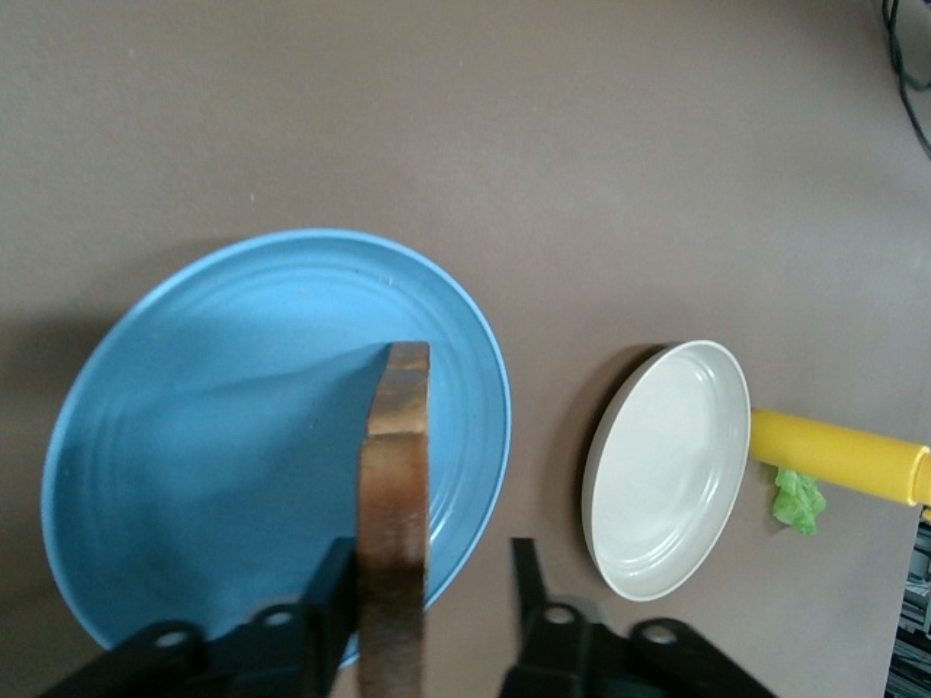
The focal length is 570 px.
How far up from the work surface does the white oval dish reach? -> 0.9 inches
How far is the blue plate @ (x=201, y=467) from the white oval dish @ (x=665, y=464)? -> 13.4 inches
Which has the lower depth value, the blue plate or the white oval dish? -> the blue plate
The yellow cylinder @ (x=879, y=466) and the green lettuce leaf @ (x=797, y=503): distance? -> 6.7 inches
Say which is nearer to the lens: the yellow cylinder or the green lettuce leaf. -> the yellow cylinder
